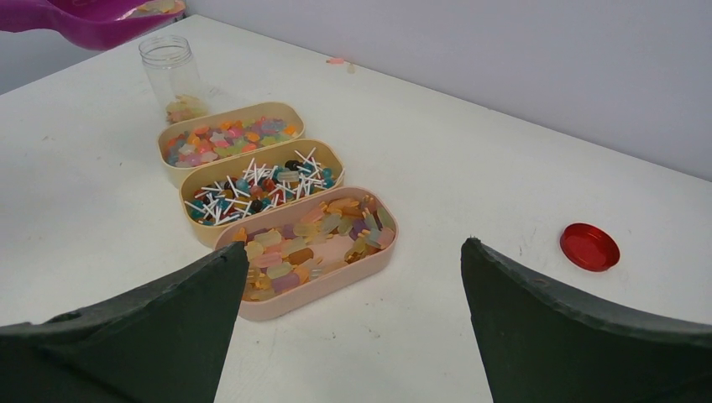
Prompt: From the jaws, how far left or right is the magenta plastic scoop at (x=97, y=24), in mm? Roughly is fine.
Response: Left: 230 mm

Prompt: What's the forward offset of the magenta plastic scoop at (x=97, y=24) from the fingertips along the tool axis, in mm? Roughly is fine.
Response: 246 mm

Prompt: remaining end effector advance to the outer beige tray at (x=260, y=310), in mm? Roughly is fine.
Response: 56 mm

Prompt: Identify whether the outer beige tray at (x=260, y=310) is left or right of the gripper in the image.
Response: Left

